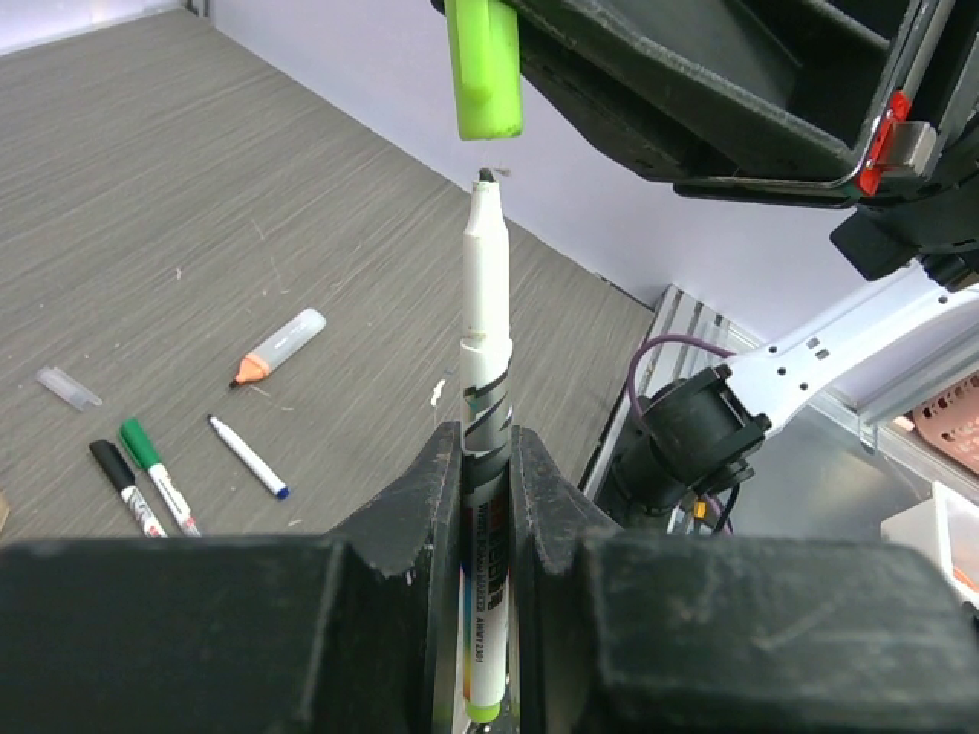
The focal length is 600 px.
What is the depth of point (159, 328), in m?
0.480
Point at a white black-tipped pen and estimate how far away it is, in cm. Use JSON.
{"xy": [487, 306], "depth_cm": 10.8}
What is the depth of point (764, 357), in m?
0.442
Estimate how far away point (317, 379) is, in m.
0.505
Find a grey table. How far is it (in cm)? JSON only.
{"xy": [230, 184], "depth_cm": 60.0}
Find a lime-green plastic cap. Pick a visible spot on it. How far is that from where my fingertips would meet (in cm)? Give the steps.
Where the fingertips would meet: pixel (480, 438), depth ≈ 14.9 cm
Lime-green plastic cap: pixel (485, 69), depth ≈ 9.4 cm
Ahead = object depth - fingertip depth = 9.4 - 14.9 = -5.5 cm
Right of the fingertips ≈ 0.2 cm
Down from the fingertips ≈ -6.4 cm
Total distance = √(ahead² + right² + down²) = √((-5.5)² + 0.2² + (-6.4)²) = 8.4 cm
